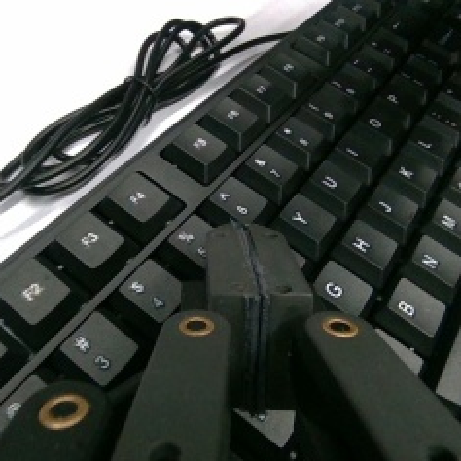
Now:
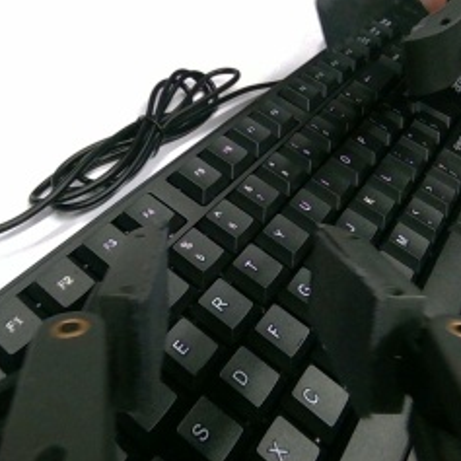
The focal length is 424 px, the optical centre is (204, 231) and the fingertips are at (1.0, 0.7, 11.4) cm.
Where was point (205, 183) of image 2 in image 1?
[207, 158]
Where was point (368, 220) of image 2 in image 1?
[406, 198]
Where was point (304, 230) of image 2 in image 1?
[330, 213]
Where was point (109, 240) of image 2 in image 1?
[89, 234]
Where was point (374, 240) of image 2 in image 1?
[414, 222]
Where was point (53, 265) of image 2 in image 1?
[17, 269]
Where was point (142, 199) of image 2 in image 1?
[130, 180]
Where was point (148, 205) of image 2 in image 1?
[137, 187]
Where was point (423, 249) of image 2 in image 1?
out of view
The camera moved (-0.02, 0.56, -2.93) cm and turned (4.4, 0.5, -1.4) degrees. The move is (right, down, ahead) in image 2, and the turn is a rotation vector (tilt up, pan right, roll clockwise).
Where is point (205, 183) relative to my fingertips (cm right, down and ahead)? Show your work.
In image 1: (207, 158)
Lens distortion: small
With the camera's turn undone = (207, 158) rotated by (-4.4, -0.5, 1.4) degrees = (205, 191)
Shift in y = 191 - 183 = 8 px, too small to triangulate
Depth by eye ≈ 16.4 cm
Right of the camera = (x - centre x) * depth / focal length = (205 - 204) * 16.4 / 424 = 0.0 cm
Down from the camera = (y - centre y) * depth / focal length = (183 - 231) * 16.4 / 424 = -1.9 cm
From the fingertips = (right, down, depth) - fingertips = (0.0, -1.9, 16.4) - (1.0, 0.7, 11.4) = (-1.0, -2.6, 5.0) cm
If I closed now, would that point be between the fingertips? no
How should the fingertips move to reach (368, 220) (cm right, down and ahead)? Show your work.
In image 1: (406, 198)
Lens distortion: small
With the camera's turn undone = (406, 198) rotated by (-4.4, -0.5, 1.4) degrees = (401, 236)
Shift in x = 401 - 368 = 33 px
Pixels from centre = 401 - 204 = 197 px
Depth = (focal length * move right - pixels from centre * move ahead) / shift = (424 * (-0.02) - 197 * (-2.93)) / 33 = (-8.48 - (-577.21)) / 33 = 568.73 / 33 = 17.2 cm
Right of the camera = (x - centre x) * depth / focal length = (368 - 204) * 17.2 / 424 = 6.7 cm
Down from the camera = (y - centre y) * depth / focal length = (220 - 231) * 17.2 / 424 = -0.4 cm
From the fingertips = (right, down, depth) - fingertips = (6.7, -0.4, 17.2) - (1.0, 0.7, 11.4) = (5.7, -1.1, 5.8) cm
If I closed now, would that point be between the fingertips? no
